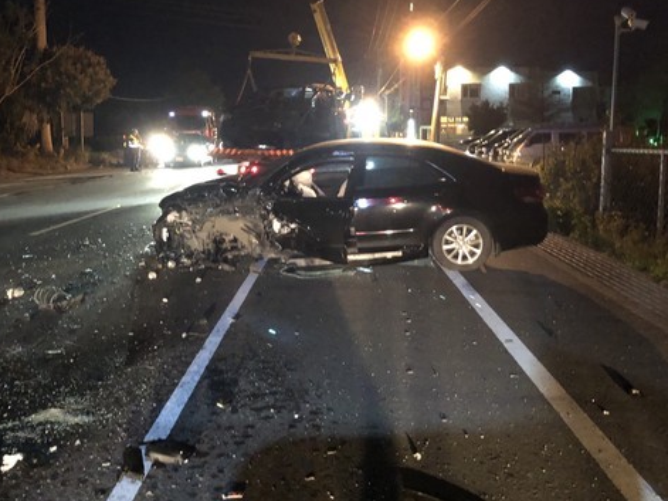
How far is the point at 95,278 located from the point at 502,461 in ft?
21.4

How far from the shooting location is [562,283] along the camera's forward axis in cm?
989

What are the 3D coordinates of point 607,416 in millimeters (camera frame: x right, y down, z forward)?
(1746, 1058, 5469)

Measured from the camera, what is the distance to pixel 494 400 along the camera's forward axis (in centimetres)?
570

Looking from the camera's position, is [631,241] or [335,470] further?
[631,241]

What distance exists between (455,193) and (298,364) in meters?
3.98

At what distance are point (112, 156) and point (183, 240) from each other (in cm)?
3466

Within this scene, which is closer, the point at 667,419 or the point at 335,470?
the point at 335,470

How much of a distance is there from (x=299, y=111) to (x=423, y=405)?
48.8ft

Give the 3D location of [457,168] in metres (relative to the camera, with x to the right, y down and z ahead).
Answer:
(1.45, -0.97, 10.00)

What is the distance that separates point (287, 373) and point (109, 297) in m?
3.43

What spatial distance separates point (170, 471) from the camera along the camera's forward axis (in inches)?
182

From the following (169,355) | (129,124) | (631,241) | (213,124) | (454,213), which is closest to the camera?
(169,355)

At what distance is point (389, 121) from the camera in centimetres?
5095

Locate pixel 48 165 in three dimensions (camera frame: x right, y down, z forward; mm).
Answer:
(-12150, -3626, 35945)

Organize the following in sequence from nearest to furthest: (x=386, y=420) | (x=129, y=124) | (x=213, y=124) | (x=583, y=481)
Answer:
(x=583, y=481), (x=386, y=420), (x=213, y=124), (x=129, y=124)

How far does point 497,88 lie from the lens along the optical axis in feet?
216

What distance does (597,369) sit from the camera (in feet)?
21.1

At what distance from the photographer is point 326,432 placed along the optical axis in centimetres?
515

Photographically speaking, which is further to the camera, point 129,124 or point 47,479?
point 129,124

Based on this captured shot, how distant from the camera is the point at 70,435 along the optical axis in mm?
5168

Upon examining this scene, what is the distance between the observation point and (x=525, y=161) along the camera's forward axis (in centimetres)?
2581

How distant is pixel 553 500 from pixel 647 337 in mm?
3568
